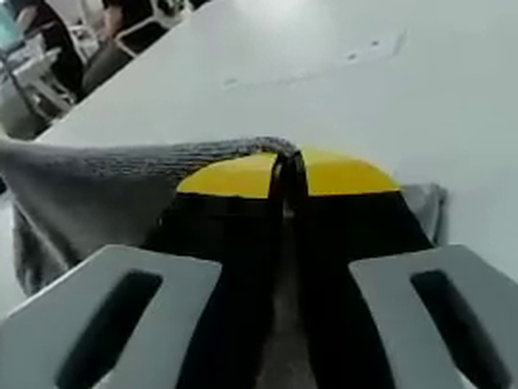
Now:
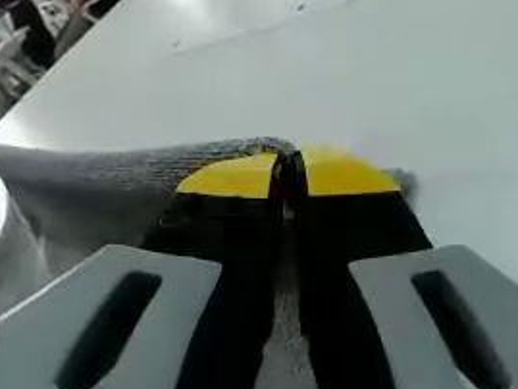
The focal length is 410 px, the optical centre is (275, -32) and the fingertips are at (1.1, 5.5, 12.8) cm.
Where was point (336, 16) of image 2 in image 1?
[381, 65]
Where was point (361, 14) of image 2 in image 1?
[404, 64]
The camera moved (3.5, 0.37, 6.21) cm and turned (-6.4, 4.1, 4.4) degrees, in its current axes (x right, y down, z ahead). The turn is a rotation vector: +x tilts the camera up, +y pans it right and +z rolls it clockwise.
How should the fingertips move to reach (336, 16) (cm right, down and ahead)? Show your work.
In image 1: (381, 65)
Lens distortion: too large to triangulate
Estimated depth ≈ 39.3 cm
Right of the camera = (x − centre x) × depth ÷ focal length = (336 − 275) × 39.3 ÷ 410 = 5.8 cm
Down from the camera = (y − centre y) × depth ÷ focal length = (16 − (-32)) × 39.3 ÷ 410 = 4.6 cm
From the fingertips = (right, down, depth) − fingertips = (5.8, 4.6, 39.3) − (1.1, 5.5, 12.8) = (4.7, -0.9, 26.5) cm
Between the fingers? no
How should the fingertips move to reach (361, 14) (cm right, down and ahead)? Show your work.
In image 1: (404, 64)
Lens distortion: too large to triangulate
Estimated depth ≈ 37.1 cm
Right of the camera ≈ 7.9 cm
Down from the camera ≈ 4.3 cm
From the fingertips = (right, down, depth) − fingertips = (7.9, 4.3, 37.1) − (1.1, 5.5, 12.8) = (6.8, -1.2, 24.3) cm
Between the fingers? no
